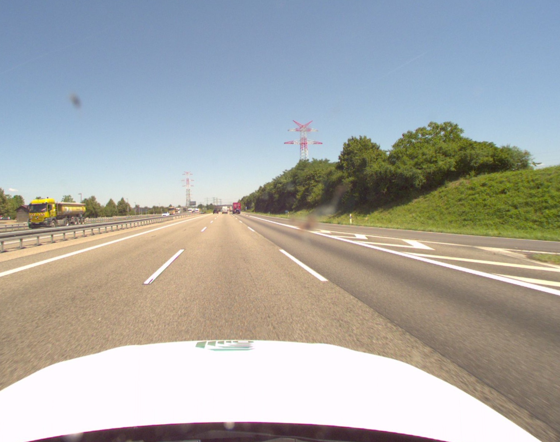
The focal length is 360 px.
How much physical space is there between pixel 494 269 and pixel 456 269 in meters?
0.78

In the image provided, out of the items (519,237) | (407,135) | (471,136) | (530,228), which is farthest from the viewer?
(407,135)

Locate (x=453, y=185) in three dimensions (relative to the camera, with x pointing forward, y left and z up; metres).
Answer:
(35.09, -15.04, 3.23)

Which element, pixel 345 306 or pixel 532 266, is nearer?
pixel 345 306

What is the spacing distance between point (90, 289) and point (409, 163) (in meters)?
36.3

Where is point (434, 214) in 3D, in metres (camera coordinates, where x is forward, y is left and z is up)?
(31.50, -12.06, 0.60)

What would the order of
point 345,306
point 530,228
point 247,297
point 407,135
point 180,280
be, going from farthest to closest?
point 407,135 → point 530,228 → point 180,280 → point 247,297 → point 345,306

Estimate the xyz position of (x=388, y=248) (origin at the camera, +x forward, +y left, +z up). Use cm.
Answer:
(1451, -391, -102)

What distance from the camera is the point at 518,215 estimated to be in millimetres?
25227

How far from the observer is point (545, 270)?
985cm

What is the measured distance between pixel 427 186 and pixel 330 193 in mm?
18153

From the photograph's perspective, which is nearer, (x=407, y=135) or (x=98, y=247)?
(x=98, y=247)

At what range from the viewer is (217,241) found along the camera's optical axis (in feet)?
56.5

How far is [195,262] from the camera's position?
10297 mm

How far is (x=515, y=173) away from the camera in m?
30.5

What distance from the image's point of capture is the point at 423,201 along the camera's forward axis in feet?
116

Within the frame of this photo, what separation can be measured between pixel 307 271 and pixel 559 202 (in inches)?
856

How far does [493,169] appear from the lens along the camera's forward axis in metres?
35.8

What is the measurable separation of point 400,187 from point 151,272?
34234 millimetres

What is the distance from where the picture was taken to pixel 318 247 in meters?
14.8

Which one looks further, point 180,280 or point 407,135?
point 407,135

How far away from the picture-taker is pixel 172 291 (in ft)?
21.6

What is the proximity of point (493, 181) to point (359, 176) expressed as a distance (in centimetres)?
1681
